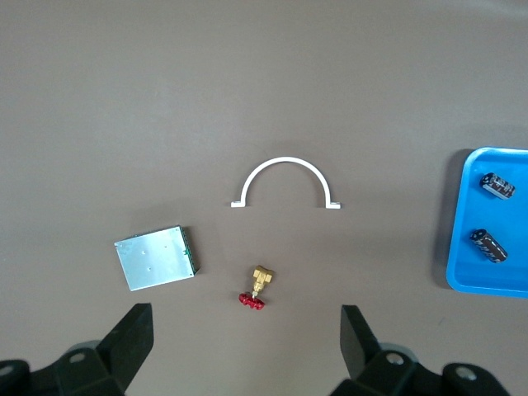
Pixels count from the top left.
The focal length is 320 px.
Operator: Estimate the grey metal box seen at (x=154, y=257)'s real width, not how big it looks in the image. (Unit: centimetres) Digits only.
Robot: 14
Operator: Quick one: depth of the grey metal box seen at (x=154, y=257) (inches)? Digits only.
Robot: 23
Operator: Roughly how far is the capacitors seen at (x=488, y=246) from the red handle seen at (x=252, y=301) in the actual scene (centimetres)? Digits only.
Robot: 44
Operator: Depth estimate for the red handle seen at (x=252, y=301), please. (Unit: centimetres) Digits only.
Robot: 60
